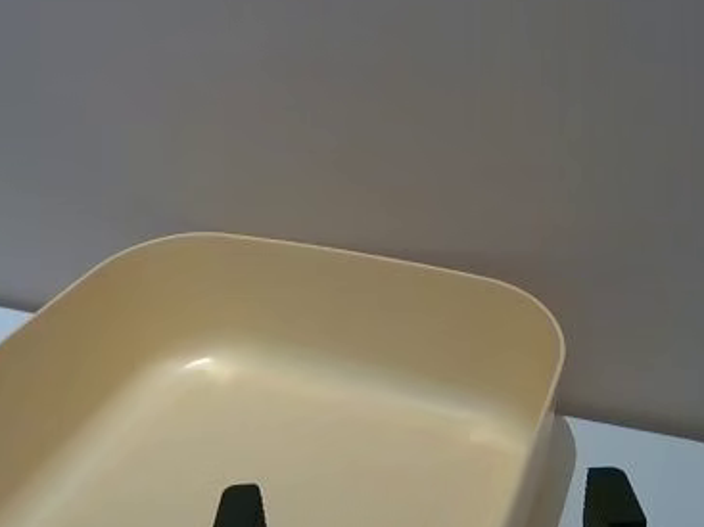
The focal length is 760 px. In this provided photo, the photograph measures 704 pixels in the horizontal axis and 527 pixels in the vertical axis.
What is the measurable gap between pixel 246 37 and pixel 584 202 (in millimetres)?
163

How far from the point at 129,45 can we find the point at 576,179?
214 mm

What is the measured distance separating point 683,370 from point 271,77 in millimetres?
236

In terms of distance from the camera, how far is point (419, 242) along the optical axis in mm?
367

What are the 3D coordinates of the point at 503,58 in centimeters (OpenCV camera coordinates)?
(6.0, -8.1, 30.2)

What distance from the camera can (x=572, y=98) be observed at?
300mm

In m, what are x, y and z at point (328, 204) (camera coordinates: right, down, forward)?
(-0.011, -0.028, 0.376)

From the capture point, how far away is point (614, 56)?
285 millimetres

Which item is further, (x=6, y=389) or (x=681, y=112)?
(x=6, y=389)

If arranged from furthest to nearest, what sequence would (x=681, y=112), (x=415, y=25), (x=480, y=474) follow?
1. (x=480, y=474)
2. (x=415, y=25)
3. (x=681, y=112)

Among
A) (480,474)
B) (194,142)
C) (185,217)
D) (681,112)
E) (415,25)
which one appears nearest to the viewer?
(681,112)

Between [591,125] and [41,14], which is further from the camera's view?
[41,14]

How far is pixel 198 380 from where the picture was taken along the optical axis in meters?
0.432

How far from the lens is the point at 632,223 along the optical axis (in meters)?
0.318

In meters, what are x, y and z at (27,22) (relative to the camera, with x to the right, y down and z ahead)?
(-0.154, -0.115, 0.385)

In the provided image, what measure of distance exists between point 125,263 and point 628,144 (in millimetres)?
256

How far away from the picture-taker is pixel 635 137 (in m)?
0.298

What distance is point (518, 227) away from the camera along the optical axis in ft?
1.118

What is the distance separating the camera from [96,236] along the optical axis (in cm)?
45.7

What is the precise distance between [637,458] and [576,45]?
0.632 feet

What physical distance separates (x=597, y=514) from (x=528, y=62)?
19.6cm

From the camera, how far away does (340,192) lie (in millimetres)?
370

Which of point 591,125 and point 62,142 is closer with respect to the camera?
point 591,125
